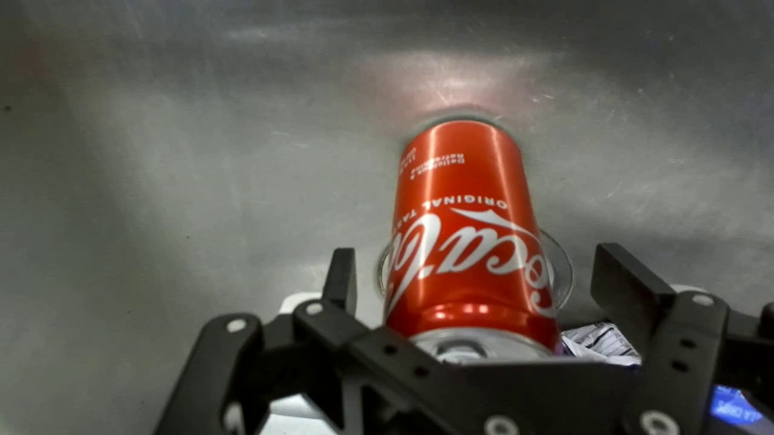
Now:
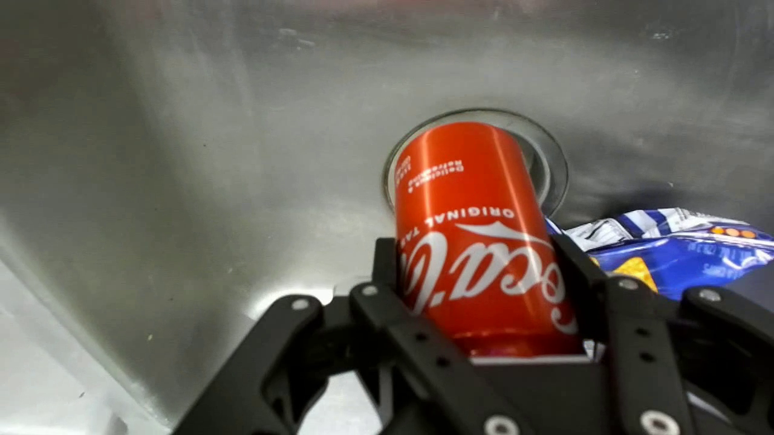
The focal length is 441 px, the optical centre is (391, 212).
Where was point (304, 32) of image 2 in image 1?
[300, 136]
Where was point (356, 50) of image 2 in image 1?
[354, 155]
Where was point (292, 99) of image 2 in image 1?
[285, 197]
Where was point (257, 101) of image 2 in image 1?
[247, 197]
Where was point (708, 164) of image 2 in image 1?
[723, 278]
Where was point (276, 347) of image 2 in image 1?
on the gripper
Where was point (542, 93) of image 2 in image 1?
[551, 204]
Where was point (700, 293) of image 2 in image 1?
on the gripper
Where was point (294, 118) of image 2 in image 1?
[285, 214]
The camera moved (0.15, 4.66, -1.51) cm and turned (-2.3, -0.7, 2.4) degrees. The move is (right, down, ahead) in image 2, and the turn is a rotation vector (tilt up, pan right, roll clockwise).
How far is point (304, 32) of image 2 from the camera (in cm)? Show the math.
In image 1: (300, 136)
Lens distortion: small
Without the rotation = (300, 136) rotated by (2.3, 0.7, -2.4) degrees = (301, 122)
Parallax in y = 122 - 32 = 90 px
Pixels from centre = 122 - 212 = -90 px
Depth = (focal length × move down - pixels from centre × move ahead) / parallax = (441 × 4.66 - (-90) × (-1.51)) / 90 = (2055.06 - 135.9) / 90 = 1919.16 / 90 = 21.3 cm
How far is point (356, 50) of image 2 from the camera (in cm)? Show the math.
In image 1: (354, 155)
Lens distortion: small
Without the rotation = (354, 155) rotated by (2.3, 0.7, -2.4) degrees = (356, 138)
Parallax in y = 138 - 50 = 88 px
Pixels from centre = 138 - 212 = -74 px
Depth = (focal length × move down - pixels from centre × move ahead) / parallax = (441 × 4.66 - (-74) × (-1.51)) / 88 = (2055.06 - 111.74) / 88 = 1943.32 / 88 = 22.1 cm
